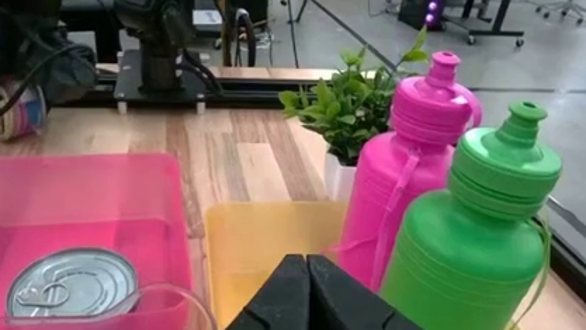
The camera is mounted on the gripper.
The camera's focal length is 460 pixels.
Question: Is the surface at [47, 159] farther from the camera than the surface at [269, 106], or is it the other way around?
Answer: the surface at [269, 106]

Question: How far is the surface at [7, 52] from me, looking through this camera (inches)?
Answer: about 18.4 in

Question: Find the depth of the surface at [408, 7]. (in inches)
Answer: about 193.3 in

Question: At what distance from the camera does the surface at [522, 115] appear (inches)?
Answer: about 8.5 in

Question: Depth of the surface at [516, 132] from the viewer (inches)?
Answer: about 8.6 in

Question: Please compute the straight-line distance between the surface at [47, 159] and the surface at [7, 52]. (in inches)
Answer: about 6.9 in

